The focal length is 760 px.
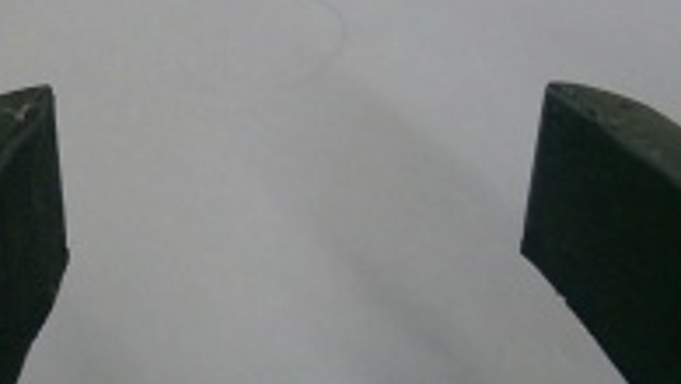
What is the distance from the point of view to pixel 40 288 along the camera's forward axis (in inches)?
3.63

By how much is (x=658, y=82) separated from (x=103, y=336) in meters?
0.140

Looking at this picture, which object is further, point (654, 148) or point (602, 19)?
point (602, 19)

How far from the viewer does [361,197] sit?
180mm

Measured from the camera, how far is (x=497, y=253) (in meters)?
0.170

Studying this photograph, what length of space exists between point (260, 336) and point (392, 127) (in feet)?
0.194

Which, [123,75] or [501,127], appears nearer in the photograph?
[501,127]

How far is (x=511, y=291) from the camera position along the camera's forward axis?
0.165 metres

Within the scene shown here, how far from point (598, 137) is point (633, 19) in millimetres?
107

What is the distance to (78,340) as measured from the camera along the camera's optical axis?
0.574 feet

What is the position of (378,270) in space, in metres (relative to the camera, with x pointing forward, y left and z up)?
(0.171, -0.008, -0.017)

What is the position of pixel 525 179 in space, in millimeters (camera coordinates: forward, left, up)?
(175, -40, 3)

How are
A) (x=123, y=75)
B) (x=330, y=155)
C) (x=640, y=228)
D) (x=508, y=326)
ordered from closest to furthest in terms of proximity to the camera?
1. (x=640, y=228)
2. (x=508, y=326)
3. (x=330, y=155)
4. (x=123, y=75)

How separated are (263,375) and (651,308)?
3.80 inches

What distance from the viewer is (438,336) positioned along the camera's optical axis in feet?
0.537

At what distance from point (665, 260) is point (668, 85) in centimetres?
10.8

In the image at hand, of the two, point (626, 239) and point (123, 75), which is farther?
point (123, 75)

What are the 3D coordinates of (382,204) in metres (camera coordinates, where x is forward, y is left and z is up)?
(0.178, -0.009, -0.003)

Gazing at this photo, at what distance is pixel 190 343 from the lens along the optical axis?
171 millimetres

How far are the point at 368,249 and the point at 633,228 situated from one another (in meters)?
0.089

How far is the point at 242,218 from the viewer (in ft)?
0.597

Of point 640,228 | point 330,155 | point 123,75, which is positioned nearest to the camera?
point 640,228

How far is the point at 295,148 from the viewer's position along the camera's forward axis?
0.188 metres
